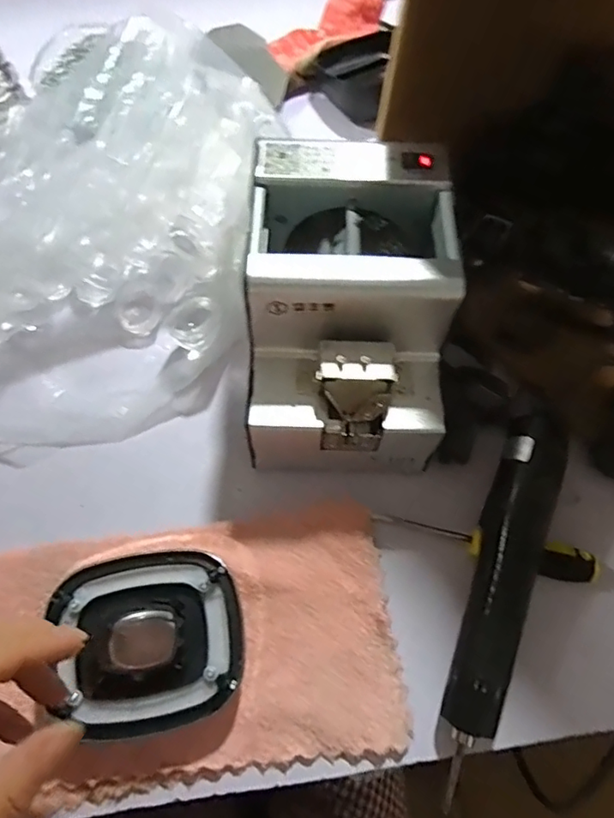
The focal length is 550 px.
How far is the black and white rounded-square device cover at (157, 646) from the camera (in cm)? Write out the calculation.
Endpoints: (44, 618), (241, 618)
True size ≈ 11.8 cm
Size in the image = 241 - 44 = 197 px
Depth = focal length · true size / size in the image = 550 · 11.8 / 197 = 32.9 cm
